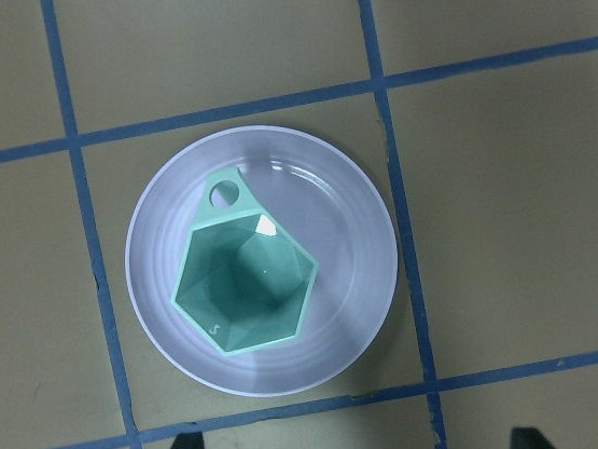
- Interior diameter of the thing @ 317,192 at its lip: 19 cm
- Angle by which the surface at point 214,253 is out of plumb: 6 degrees
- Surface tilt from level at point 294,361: 24 degrees
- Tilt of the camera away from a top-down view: 3 degrees
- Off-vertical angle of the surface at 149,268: 60 degrees
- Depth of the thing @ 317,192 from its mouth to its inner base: 2 cm
